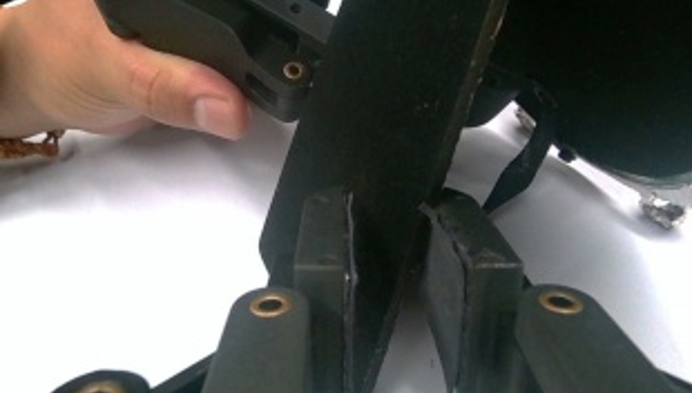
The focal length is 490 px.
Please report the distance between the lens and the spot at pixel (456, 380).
3.1 in
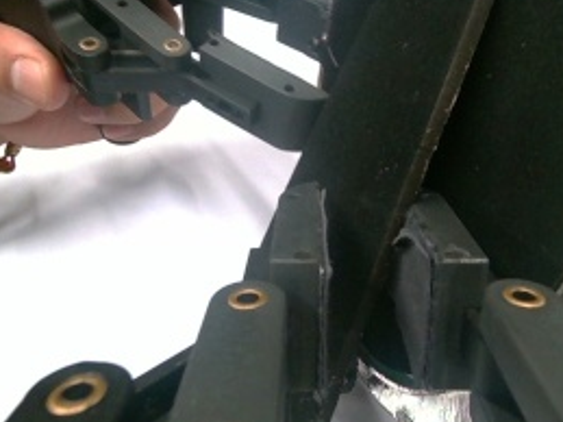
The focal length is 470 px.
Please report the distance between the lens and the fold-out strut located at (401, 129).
3.6 in
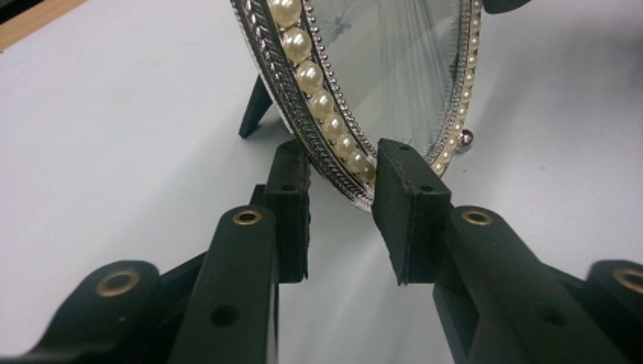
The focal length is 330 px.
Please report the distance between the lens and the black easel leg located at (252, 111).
7.1 in
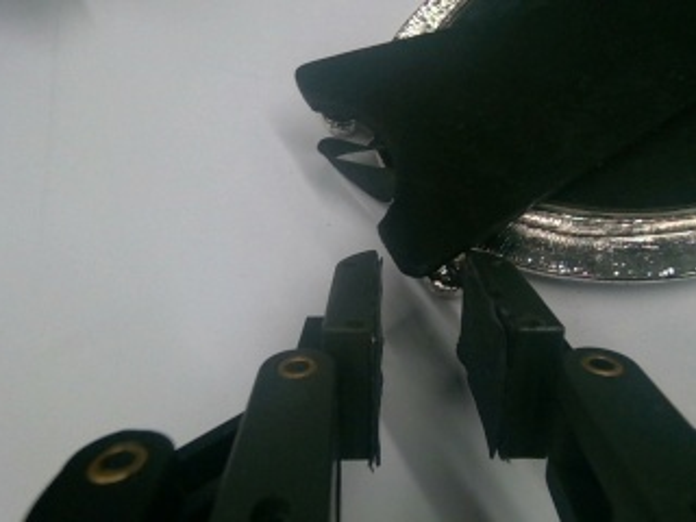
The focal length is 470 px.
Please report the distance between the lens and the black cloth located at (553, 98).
4.9 in
